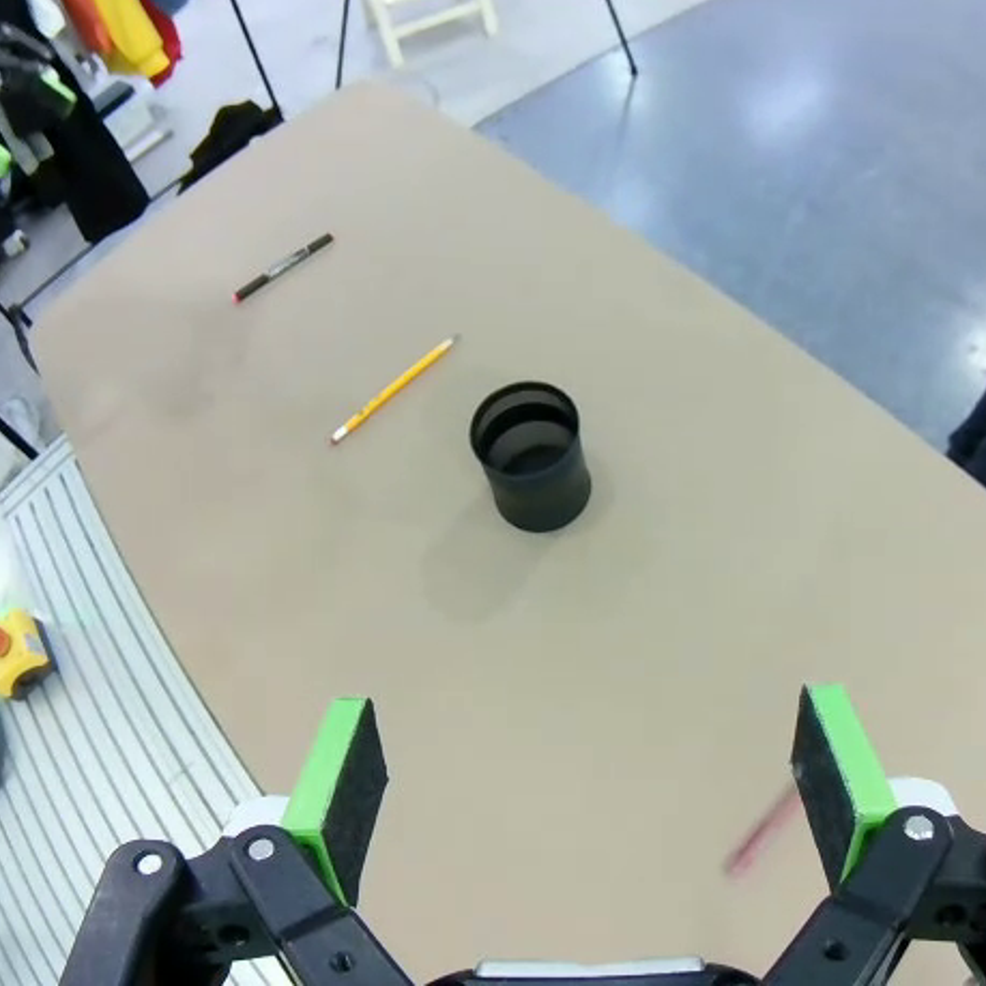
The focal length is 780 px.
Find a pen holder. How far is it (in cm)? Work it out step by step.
Pixel: (525, 428)
Edges: (506, 387), (565, 523)
Size in the image = √((565 - 506)² + (523 - 387)²) = 148 px
Actual size ≈ 11.9 cm
Depth = focal length · actual size / size in the image = 780 · 11.9 / 148 = 62.7 cm
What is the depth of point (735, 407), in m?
0.672
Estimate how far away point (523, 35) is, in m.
2.632
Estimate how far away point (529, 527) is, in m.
0.630
